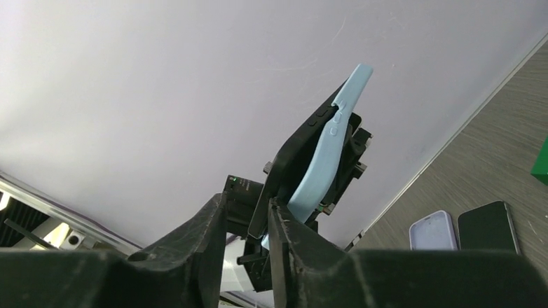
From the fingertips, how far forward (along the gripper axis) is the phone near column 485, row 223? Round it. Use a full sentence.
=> Measured along the approach axis, the fingertips are short of the phone near column 485, row 223 by 13 centimetres.
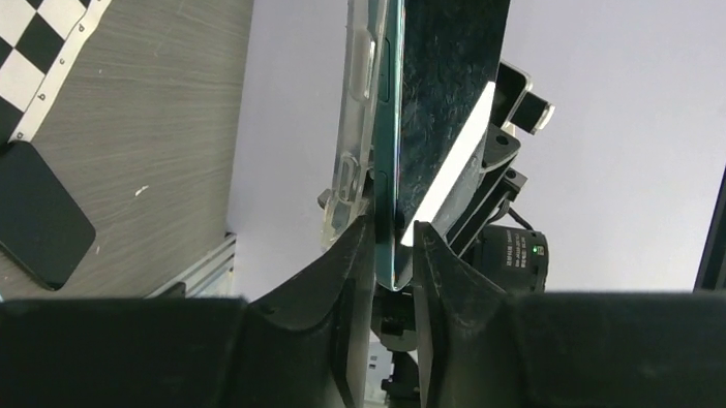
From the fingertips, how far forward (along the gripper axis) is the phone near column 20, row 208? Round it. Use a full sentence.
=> Measured along the approach axis, the fingertips are short of the phone near column 20, row 208 by 13 centimetres.
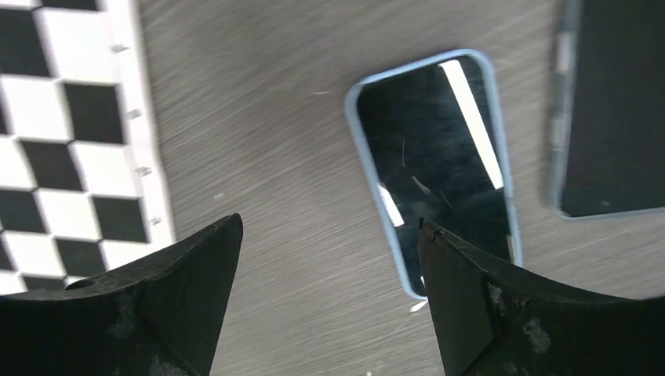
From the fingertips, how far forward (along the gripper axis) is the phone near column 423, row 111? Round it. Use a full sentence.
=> Measured along the approach axis, the fingertips are short of the phone near column 423, row 111 by 7 centimetres.
